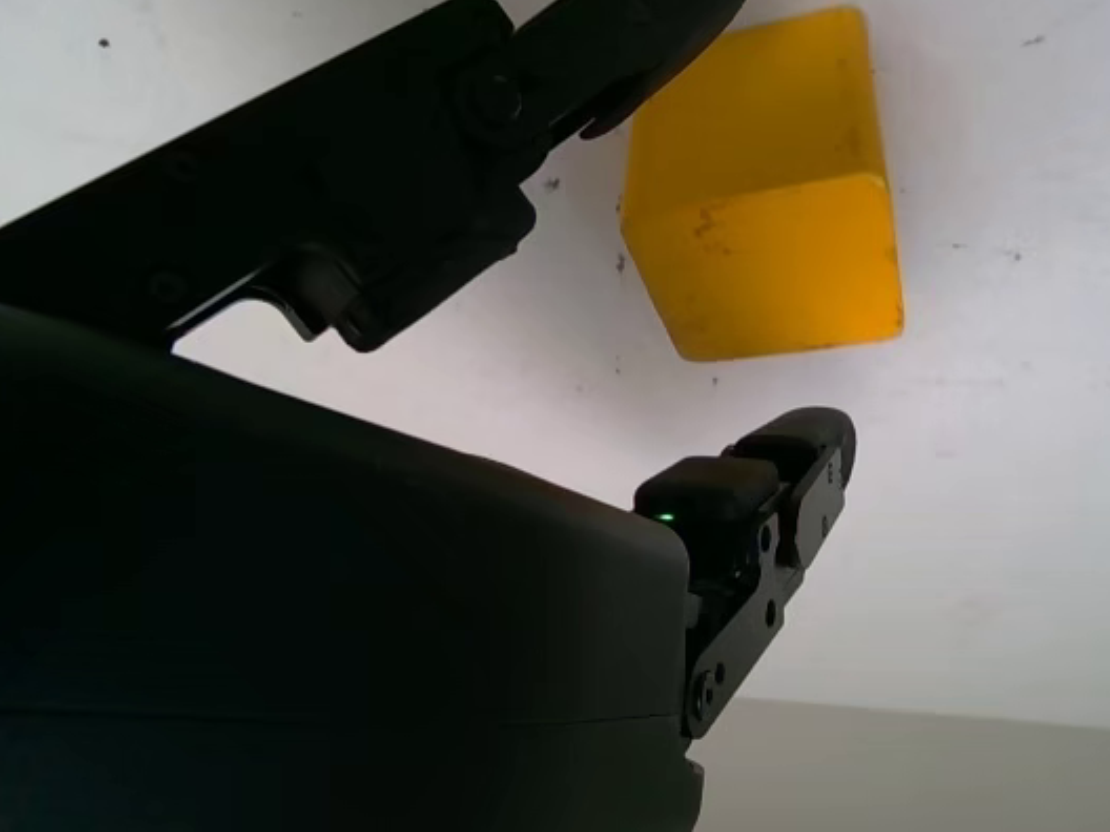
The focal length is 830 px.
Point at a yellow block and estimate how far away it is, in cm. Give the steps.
Pixel: (768, 213)
Edge pixels: (622, 209), (886, 169)
Apparent size = √((886 - 622)² + (209 - 169)²) = 267 px
Actual size ≈ 4.6 cm
Depth = focal length × actual size / apparent size = 830 × 4.6 / 267 = 14.3 cm
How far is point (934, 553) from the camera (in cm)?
37.5
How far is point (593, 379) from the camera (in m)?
0.277
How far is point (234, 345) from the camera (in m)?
0.281
